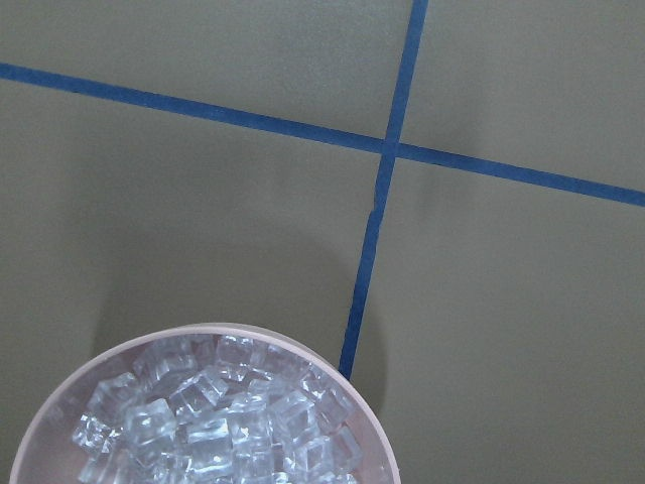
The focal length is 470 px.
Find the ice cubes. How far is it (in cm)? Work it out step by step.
Pixel: (218, 422)
Opposite edges: (188, 451), (231, 442)
Span in the image = √((231 - 188)² + (451 - 442)²) = 44 px
Actual span ≈ 2.4 cm
Depth = focal length · actual span / span in the image = 470 · 2.4 / 44 = 25.6 cm
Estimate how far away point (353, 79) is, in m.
0.320
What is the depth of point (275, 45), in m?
0.316
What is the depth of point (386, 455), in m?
0.241
